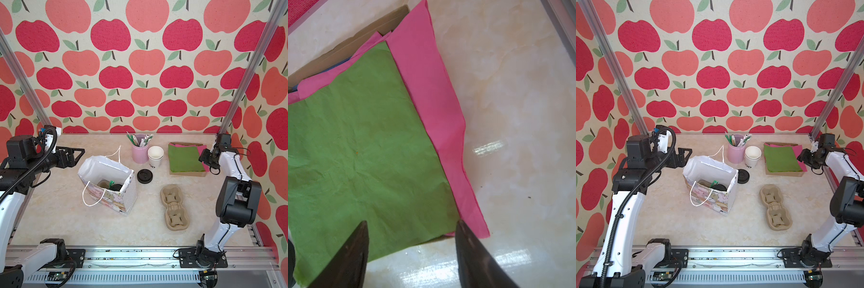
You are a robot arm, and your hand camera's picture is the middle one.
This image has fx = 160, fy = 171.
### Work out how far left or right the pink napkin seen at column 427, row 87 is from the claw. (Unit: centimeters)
1.8 cm to the right.

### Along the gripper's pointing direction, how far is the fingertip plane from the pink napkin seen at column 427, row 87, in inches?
Approx. 3.9 in.

